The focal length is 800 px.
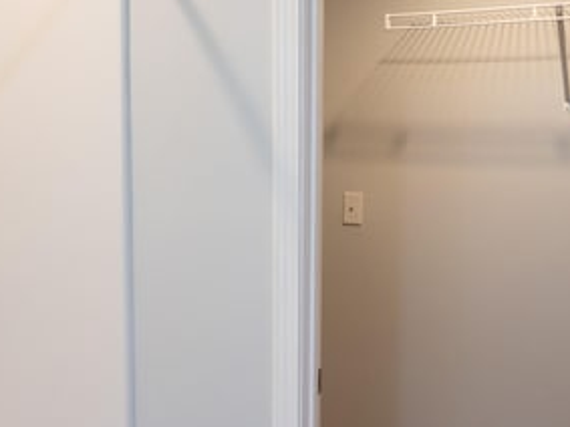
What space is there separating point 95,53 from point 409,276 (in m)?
1.70

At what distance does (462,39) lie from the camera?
2.90 metres

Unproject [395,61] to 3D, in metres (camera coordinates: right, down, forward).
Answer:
(0.40, -0.56, 2.99)

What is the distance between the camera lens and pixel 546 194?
2.84 meters

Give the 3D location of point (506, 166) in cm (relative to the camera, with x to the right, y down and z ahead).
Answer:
(77, -17, 288)

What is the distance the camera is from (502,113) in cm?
287

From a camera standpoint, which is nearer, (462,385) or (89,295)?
(89,295)

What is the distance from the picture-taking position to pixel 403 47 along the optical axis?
2.98 m

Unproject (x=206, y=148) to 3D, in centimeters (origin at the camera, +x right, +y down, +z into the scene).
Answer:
(-16, -14, 164)

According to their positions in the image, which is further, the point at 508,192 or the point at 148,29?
the point at 508,192

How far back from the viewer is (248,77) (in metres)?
1.59

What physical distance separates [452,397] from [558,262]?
2.10 ft

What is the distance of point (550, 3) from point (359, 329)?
137 cm

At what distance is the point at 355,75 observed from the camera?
10.0ft

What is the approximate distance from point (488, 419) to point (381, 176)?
973 mm

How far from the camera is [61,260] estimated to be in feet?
5.94

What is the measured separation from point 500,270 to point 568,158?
18.0 inches

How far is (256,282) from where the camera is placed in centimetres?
162

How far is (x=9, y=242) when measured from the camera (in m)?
1.87

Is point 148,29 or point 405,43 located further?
point 405,43

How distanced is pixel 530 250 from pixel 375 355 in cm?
71
